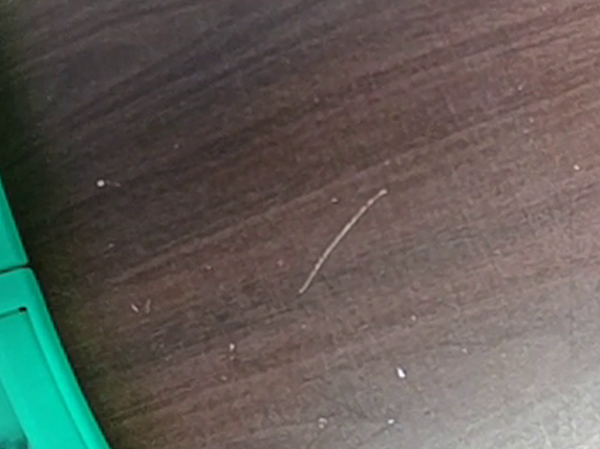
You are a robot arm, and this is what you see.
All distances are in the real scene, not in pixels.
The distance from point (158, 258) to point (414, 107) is 13 centimetres.
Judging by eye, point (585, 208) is 24 centimetres from the camera.
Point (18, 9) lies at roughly 25 centimetres from the camera.
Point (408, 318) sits 24 centimetres from the camera.
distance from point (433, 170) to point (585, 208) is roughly 7 centimetres
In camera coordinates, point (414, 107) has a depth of 24 centimetres.
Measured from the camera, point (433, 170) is 24 centimetres away.
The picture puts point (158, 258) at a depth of 24 centimetres.
